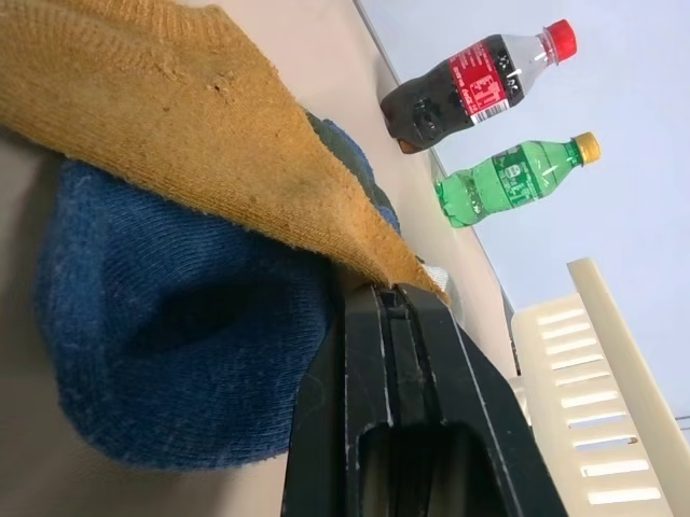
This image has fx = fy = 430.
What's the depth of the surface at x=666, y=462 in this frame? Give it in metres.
0.127 m
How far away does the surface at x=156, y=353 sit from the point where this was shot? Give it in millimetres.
75 mm
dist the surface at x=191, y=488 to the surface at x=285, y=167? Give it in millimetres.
82 mm
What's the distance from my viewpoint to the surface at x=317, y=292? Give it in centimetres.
10.0 cm
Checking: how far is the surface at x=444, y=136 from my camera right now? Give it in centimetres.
36.4 cm
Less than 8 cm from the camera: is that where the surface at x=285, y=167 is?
no
